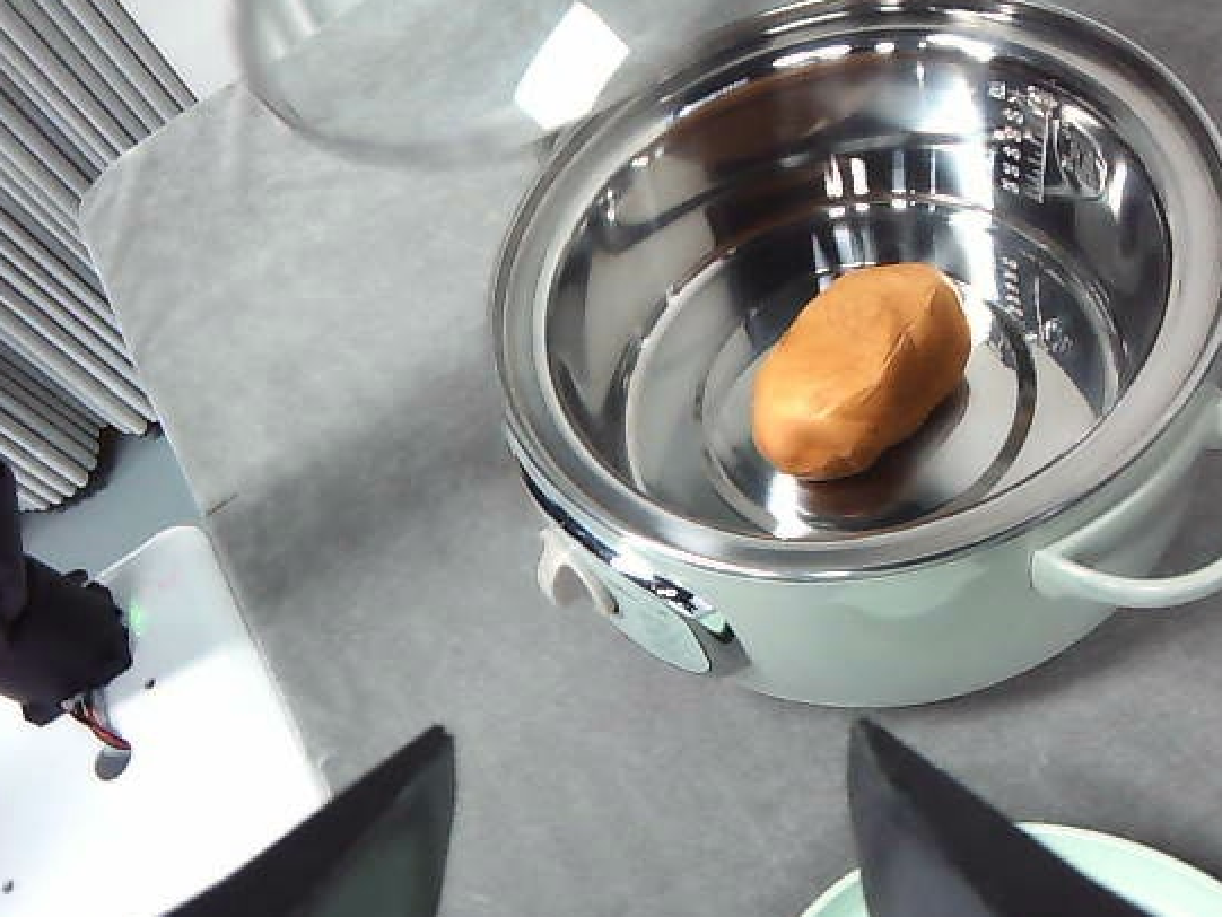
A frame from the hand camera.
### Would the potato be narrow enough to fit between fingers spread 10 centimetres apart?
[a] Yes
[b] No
a

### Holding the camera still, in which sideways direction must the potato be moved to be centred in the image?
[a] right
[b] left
b

